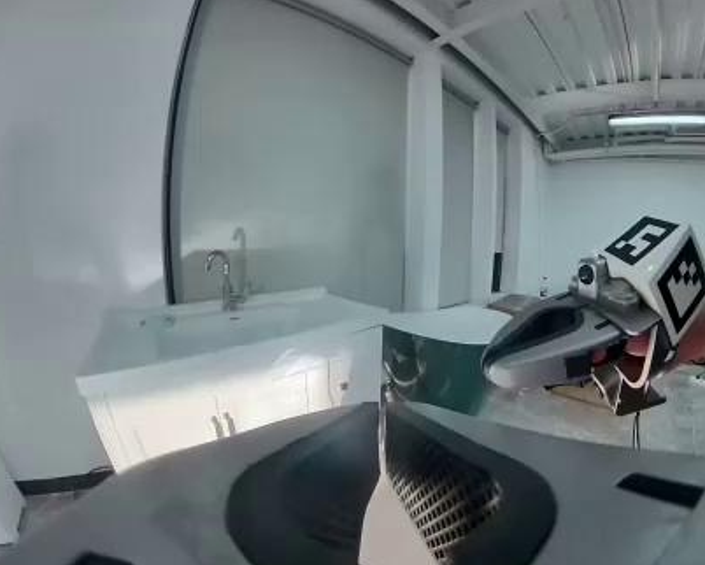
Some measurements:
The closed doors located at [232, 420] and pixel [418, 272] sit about 153 cm from each other.
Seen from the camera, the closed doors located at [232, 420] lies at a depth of 72 cm.
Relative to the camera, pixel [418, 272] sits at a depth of 190 cm.
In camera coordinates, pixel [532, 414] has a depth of 137 cm.
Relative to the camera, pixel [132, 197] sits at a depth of 83 cm.
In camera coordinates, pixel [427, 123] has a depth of 170 cm.
